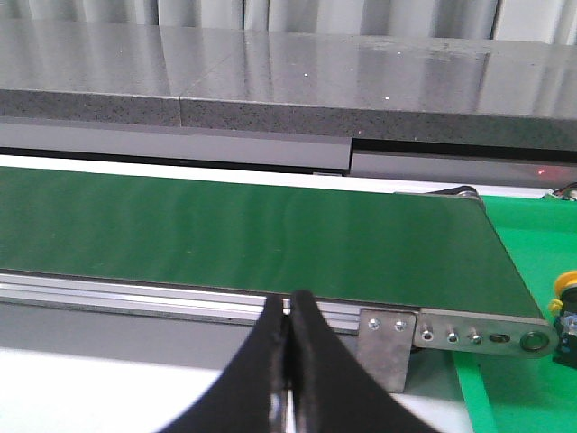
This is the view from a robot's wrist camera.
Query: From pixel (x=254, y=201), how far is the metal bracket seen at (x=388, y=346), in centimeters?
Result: 16.5 centimeters
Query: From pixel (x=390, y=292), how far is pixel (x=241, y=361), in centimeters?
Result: 21.7 centimeters
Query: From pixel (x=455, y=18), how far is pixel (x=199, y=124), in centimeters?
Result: 76.9 centimeters
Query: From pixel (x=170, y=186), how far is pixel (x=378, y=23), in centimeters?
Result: 86.5 centimeters
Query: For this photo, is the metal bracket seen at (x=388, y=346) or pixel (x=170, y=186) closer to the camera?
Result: the metal bracket seen at (x=388, y=346)
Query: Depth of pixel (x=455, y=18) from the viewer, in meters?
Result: 1.046 meters
